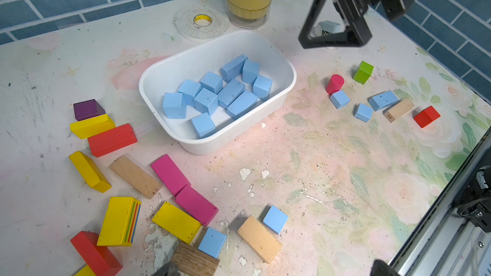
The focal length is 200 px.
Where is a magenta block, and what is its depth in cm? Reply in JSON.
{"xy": [203, 210], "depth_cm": 28.5}
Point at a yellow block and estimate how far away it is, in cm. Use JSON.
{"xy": [84, 163], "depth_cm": 27.6}
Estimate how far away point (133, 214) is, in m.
0.267
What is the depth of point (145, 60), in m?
0.394
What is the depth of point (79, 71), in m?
0.362
